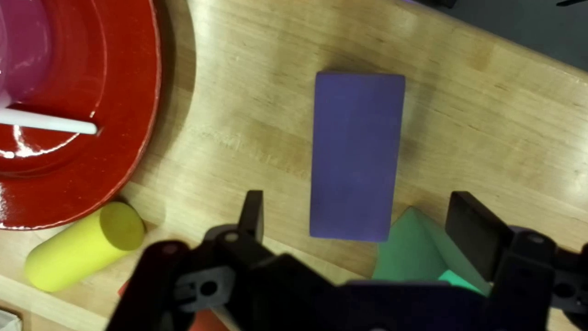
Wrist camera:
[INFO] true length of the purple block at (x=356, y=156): 0.074 meters.
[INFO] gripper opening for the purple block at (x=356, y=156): 0.037 meters.
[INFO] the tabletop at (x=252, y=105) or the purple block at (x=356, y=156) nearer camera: The purple block.
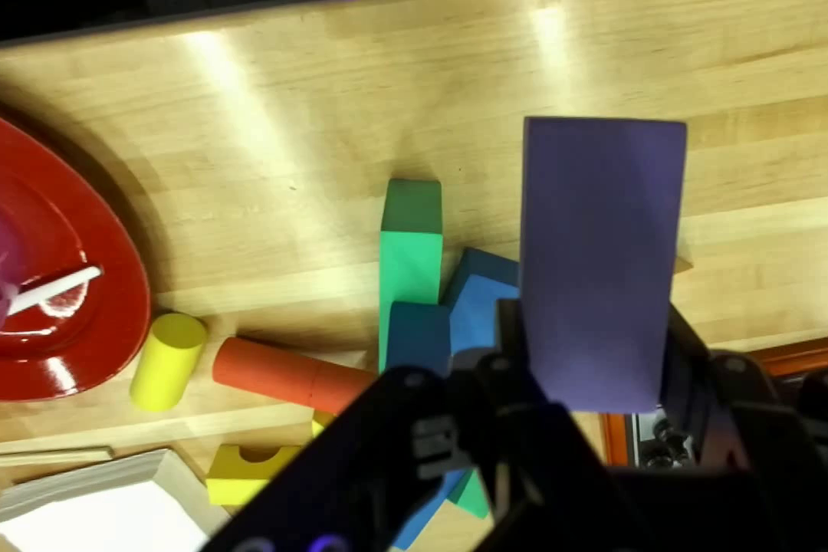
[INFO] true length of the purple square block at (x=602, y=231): 0.074 meters.
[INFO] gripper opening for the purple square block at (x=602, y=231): 0.037 meters.
